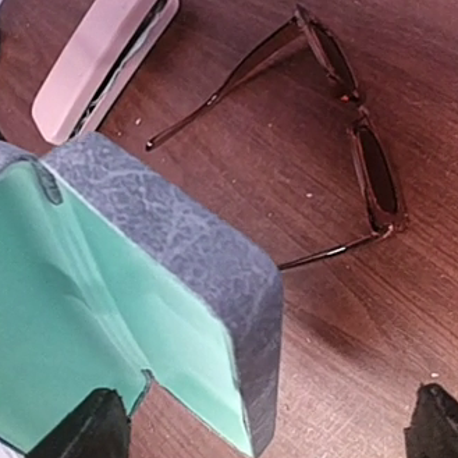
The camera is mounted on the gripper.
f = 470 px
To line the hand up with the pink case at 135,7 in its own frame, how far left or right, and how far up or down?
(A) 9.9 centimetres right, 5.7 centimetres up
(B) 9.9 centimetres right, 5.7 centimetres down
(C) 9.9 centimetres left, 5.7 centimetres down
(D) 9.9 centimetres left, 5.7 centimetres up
(D) 9.9 centimetres left, 5.7 centimetres up
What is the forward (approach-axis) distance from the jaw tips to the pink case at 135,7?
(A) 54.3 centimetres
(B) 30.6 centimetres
(B) 30.6 centimetres
